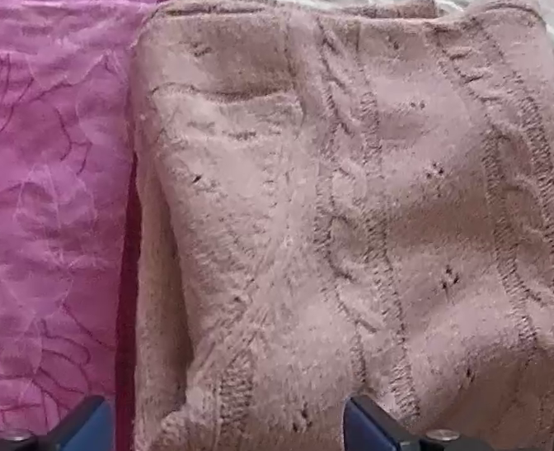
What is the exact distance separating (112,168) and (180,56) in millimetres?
68

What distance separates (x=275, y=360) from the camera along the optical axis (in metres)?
0.196

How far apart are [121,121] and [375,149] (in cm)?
12.7

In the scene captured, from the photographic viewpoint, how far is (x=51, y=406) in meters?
0.240

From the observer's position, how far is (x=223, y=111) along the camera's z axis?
0.265 metres

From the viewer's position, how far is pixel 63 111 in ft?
0.980

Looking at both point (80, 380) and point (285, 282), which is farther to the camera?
point (80, 380)

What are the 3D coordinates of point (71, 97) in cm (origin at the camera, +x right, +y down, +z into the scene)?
(-10.6, -6.8, 30.2)

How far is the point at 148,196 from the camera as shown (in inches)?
9.63

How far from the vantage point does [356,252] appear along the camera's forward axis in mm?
253

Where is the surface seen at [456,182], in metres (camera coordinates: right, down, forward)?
(0.080, -0.020, 0.265)

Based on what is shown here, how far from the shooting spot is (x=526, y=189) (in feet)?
0.862

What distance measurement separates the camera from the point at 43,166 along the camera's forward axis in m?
0.286

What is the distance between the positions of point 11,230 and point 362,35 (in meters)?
0.207

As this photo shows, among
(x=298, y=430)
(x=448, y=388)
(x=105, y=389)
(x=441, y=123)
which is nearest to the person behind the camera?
(x=298, y=430)

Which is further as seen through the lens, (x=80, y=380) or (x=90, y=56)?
(x=90, y=56)

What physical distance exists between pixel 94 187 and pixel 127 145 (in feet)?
0.089

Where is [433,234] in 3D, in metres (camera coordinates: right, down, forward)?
(0.068, 0.004, 0.262)

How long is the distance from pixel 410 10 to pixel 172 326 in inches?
9.85

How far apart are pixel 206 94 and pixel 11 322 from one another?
0.134 meters

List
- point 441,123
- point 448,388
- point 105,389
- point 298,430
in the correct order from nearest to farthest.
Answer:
point 298,430, point 448,388, point 105,389, point 441,123

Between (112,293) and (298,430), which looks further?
(112,293)

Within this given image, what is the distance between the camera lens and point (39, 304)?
10.17 inches
